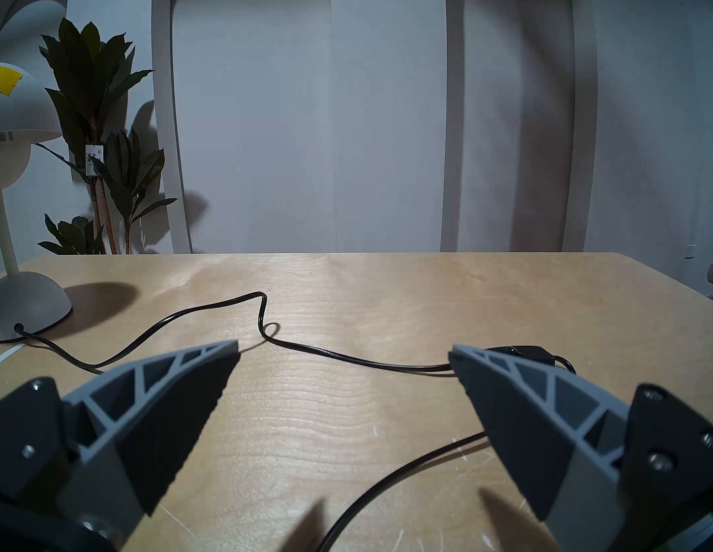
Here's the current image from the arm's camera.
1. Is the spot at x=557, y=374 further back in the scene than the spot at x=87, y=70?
no
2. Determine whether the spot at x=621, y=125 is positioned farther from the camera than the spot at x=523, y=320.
yes
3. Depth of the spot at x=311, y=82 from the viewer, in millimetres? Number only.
1435
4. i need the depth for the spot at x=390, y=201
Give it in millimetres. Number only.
1490
